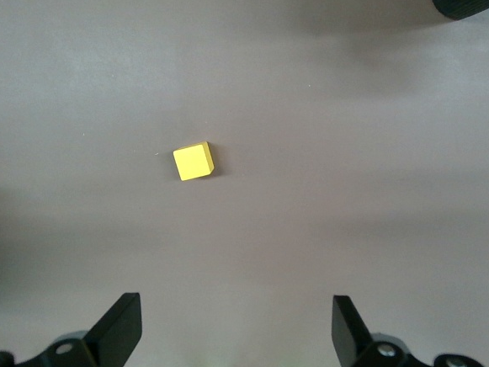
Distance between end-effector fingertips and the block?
The gap is 37.6 centimeters.
